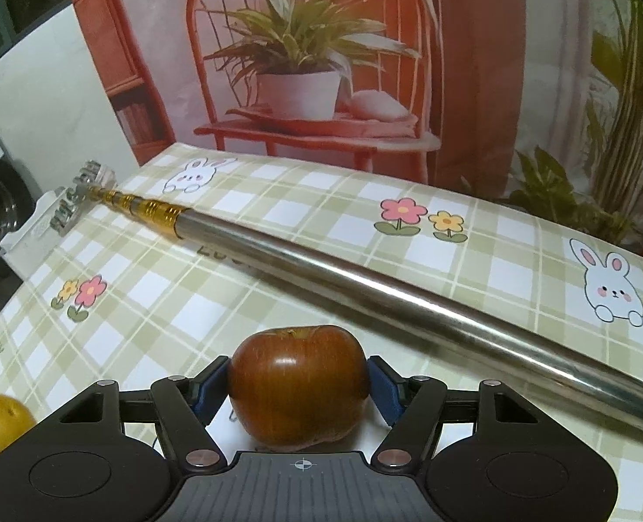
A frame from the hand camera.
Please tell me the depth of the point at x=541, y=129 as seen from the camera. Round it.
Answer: 35 cm
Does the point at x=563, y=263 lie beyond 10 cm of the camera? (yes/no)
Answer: yes
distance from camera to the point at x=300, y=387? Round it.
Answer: 11 cm
